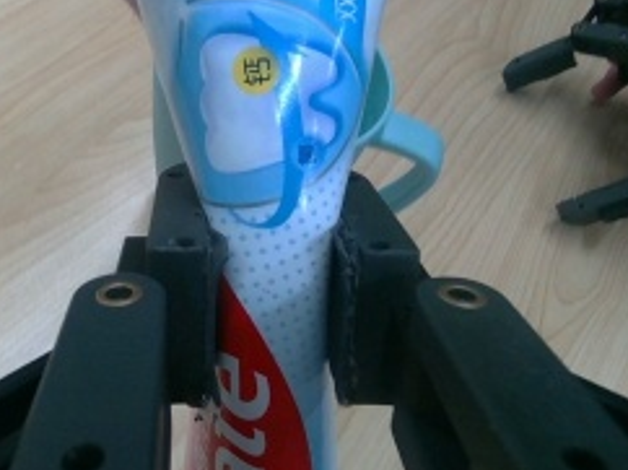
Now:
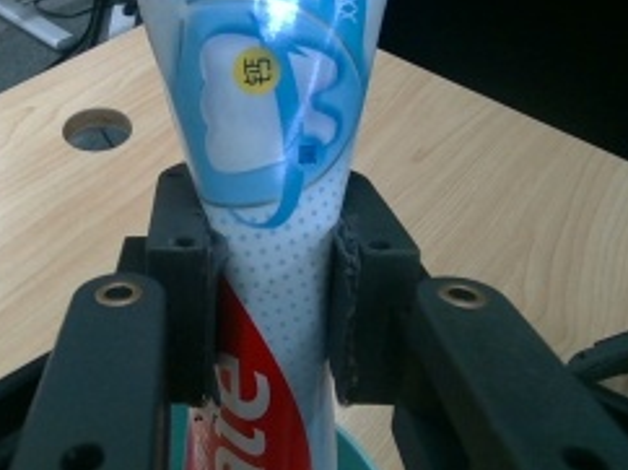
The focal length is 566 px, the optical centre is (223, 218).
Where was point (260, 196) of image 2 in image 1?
moved
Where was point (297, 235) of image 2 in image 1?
moved
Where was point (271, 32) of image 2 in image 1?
moved
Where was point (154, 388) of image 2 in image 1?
on the gripper
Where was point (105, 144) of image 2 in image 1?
out of view
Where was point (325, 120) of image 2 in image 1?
moved
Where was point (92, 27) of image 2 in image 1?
out of view
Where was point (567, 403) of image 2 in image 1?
on the gripper
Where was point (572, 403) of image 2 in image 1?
on the gripper
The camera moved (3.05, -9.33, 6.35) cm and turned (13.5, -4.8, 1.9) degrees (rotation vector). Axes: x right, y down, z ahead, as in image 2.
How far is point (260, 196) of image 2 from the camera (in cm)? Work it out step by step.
Same point in image 1: it moved, so can't triangulate
Depth ≈ 8.2 cm
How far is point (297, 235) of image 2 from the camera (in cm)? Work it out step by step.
Same point in image 1: it moved, so can't triangulate
Depth ≈ 8.4 cm
